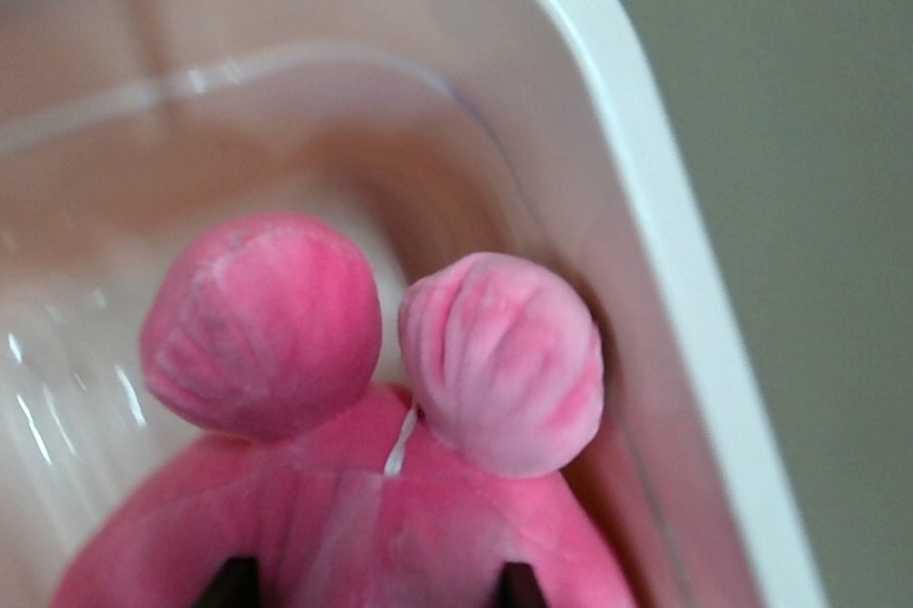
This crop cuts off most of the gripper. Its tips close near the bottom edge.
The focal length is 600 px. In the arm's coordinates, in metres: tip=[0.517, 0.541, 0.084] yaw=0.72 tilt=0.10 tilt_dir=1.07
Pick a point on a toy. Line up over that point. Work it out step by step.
Toy: pixel (389, 510)
Spot straight below the gripper: (384, 590)
Offset right in the picture ~ 0.001 m
Offset up in the picture ~ 0.024 m
Picture right, in the arm's axes = (cos(yaw), sin(yaw)) = (cos(0.72), sin(0.72)) = (0.752, 0.659)
Picture up, in the arm's axes = (-sin(yaw), cos(yaw)) = (-0.659, 0.752)
Move = offset right * picture right + offset up * picture up = 0.001 * (0.752, 0.659) + 0.024 * (-0.659, 0.752) = (-0.015, 0.019) m
Goal = tip + move = (0.517, 0.541) + (-0.015, 0.019) = (0.502, 0.560) m
Distance to move = sqrt((-0.015)**2 + 0.019**2) = 0.024 m
Lined up to begin with (within 0.02 m)? 0.024 >= 0.02, so no
